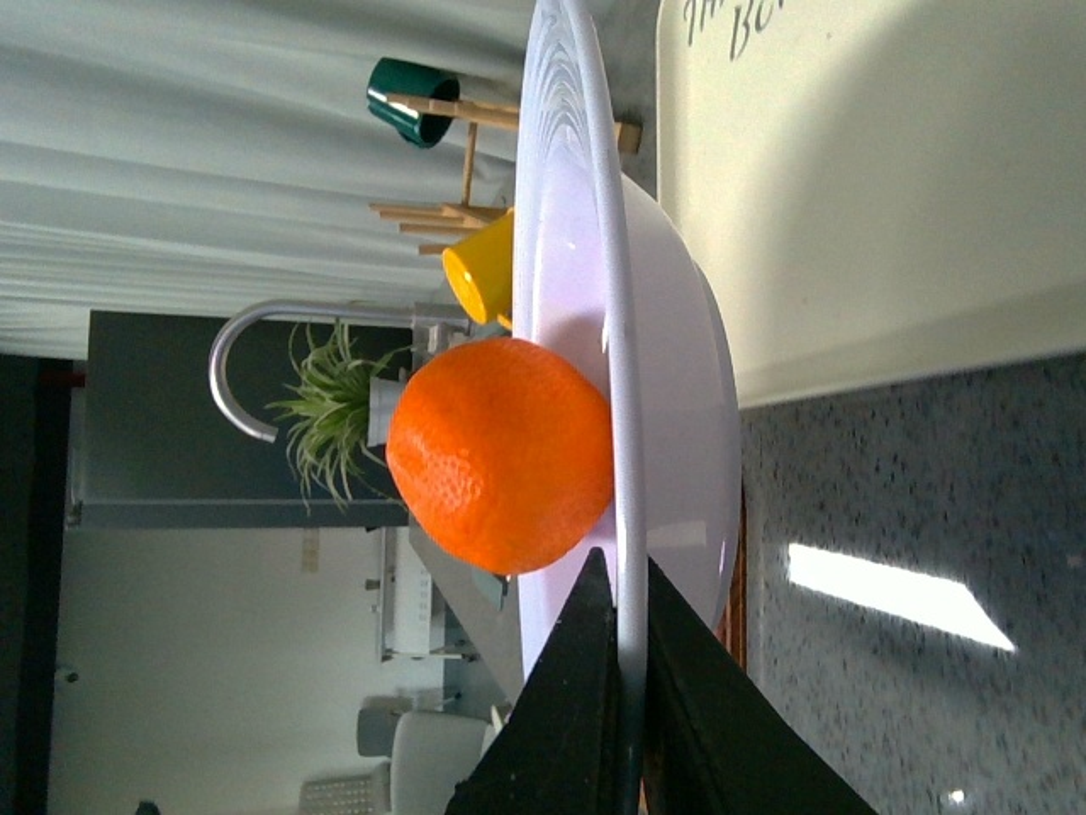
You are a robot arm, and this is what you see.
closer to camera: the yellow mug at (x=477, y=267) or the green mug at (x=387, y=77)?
the yellow mug
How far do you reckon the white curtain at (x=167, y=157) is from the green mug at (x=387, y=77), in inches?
14.1 inches
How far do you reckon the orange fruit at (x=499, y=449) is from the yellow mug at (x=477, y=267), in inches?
15.0 inches
